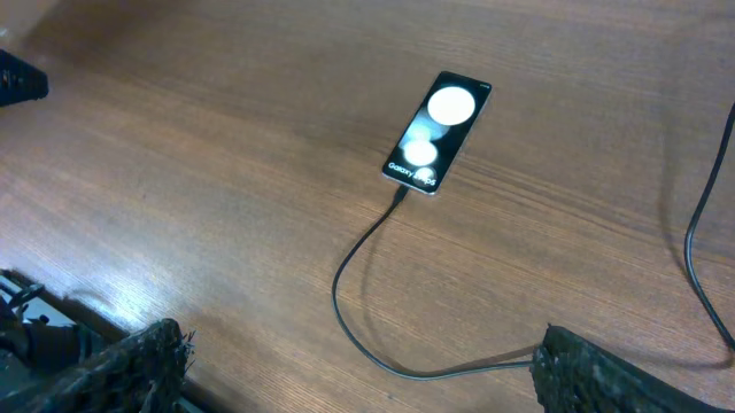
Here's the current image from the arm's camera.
Relative to the spot at [600, 199], how far back does the spot at [628, 18] sit? Answer: Around 84 mm
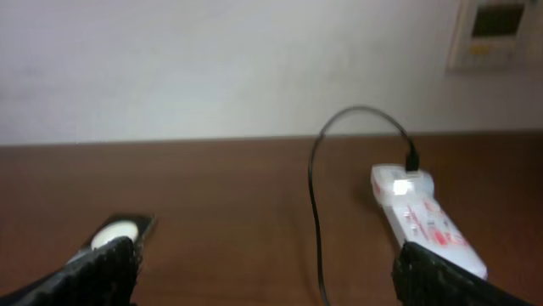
Relative to the spot at [418, 259], how far back does the spot at [487, 214] sit? Answer: Around 289 mm
